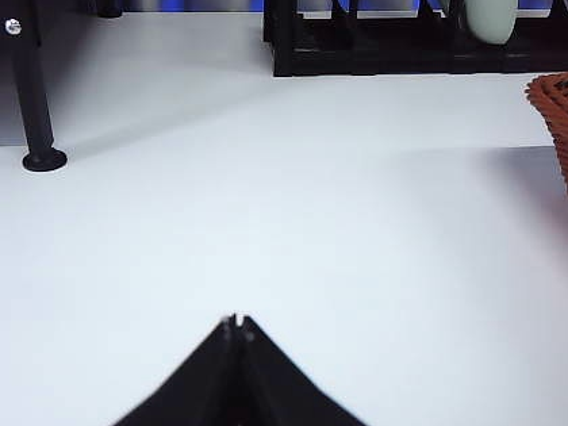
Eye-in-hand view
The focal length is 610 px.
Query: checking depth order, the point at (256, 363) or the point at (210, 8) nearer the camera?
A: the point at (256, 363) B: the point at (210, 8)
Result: A
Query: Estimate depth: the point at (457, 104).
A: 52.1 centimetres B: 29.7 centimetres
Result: A
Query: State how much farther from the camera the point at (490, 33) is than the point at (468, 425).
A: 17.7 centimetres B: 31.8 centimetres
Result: B
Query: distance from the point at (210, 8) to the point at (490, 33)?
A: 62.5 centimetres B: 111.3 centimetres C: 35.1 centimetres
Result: C
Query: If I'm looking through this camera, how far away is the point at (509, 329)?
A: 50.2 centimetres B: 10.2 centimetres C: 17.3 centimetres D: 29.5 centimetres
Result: D
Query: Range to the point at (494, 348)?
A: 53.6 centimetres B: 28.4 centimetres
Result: B
